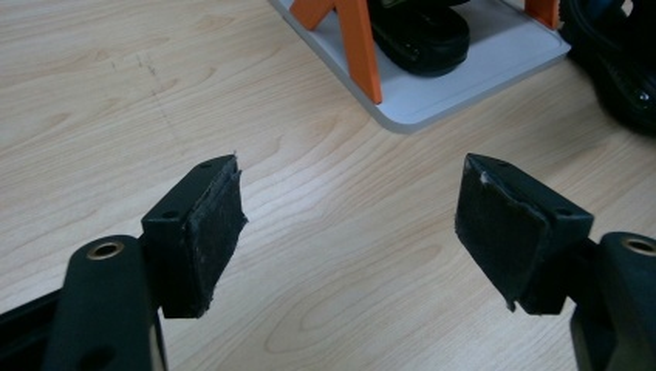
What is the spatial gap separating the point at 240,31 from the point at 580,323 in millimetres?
342

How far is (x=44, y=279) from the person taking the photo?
0.627 ft

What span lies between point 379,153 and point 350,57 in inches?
3.27

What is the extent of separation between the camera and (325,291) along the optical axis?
0.663 ft

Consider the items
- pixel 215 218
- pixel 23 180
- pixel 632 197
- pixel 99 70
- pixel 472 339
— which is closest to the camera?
pixel 215 218

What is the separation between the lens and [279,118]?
27.1cm

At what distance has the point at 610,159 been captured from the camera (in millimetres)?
280

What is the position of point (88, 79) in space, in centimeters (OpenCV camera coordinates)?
(-19.8, -8.8, 27.5)

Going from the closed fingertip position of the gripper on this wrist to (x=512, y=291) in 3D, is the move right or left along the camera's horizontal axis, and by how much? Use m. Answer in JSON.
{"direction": "right", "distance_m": 0.041}

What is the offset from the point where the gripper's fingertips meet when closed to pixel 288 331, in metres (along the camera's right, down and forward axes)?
(-0.027, 0.087, 0.080)

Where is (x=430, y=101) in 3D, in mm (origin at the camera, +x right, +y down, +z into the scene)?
(87, -72, 286)

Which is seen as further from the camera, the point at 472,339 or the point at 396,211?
the point at 396,211

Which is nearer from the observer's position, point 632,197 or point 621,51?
point 632,197

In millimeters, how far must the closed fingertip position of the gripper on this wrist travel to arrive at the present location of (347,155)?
151

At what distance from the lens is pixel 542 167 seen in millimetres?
269

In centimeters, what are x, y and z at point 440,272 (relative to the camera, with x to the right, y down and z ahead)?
(7.2, 5.6, 21.4)

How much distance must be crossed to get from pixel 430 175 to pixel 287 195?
0.109m

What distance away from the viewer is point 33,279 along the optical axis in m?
0.191

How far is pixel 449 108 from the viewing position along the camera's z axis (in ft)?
0.934

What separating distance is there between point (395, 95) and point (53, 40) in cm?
30.5

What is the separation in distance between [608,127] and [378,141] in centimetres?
21.8

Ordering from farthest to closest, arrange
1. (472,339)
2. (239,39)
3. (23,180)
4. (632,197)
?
(239,39) → (632,197) → (23,180) → (472,339)

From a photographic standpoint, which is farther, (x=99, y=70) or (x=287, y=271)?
(x=99, y=70)

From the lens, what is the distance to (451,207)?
0.791ft

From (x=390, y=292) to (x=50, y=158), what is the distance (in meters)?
0.249

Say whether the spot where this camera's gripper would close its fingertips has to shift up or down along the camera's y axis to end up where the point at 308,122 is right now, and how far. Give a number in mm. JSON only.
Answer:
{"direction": "up", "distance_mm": 46}

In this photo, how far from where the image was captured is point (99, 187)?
225 mm
